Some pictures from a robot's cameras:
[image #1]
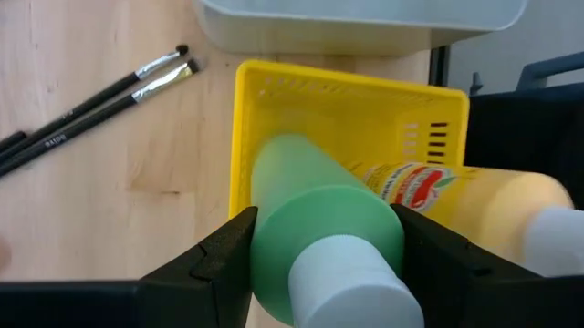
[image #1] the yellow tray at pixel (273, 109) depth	21.2 centimetres
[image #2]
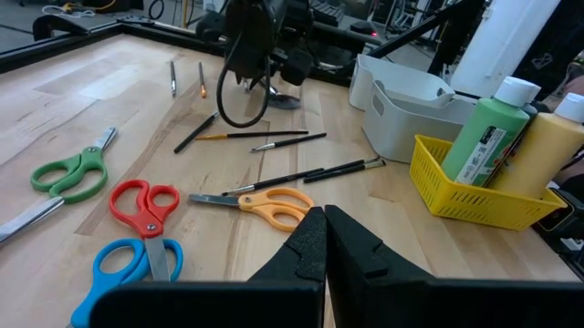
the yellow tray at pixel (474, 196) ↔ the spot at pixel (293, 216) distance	20.2 centimetres
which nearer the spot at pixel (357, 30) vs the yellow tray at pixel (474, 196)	The yellow tray at pixel (474, 196)
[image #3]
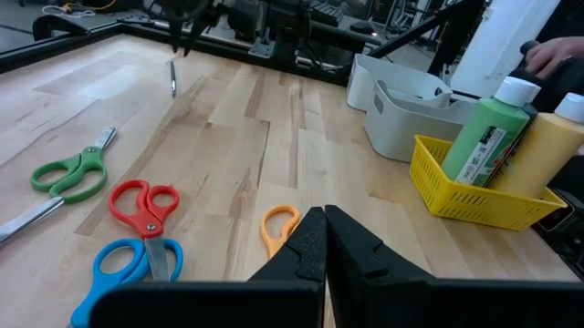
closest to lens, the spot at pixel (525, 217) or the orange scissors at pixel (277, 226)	The orange scissors at pixel (277, 226)
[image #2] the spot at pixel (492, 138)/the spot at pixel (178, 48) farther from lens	The spot at pixel (178, 48)
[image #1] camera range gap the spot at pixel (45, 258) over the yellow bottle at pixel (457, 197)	6.8 centimetres
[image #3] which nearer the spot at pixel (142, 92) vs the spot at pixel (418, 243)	The spot at pixel (418, 243)
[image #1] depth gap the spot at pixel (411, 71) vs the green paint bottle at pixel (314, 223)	16.6 centimetres
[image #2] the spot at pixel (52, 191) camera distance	24.5 centimetres
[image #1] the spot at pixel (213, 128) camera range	20.5 centimetres
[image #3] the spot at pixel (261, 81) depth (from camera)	61.2 centimetres
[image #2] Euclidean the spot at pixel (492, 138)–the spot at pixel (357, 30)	96.2 centimetres
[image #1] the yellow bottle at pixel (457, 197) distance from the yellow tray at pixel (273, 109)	13.6 centimetres
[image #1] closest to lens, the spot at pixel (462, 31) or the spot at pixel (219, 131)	The spot at pixel (462, 31)
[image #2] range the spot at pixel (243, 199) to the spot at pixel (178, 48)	51.8 centimetres
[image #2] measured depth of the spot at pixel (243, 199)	29.0 centimetres
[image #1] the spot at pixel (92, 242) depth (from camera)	19.0 centimetres
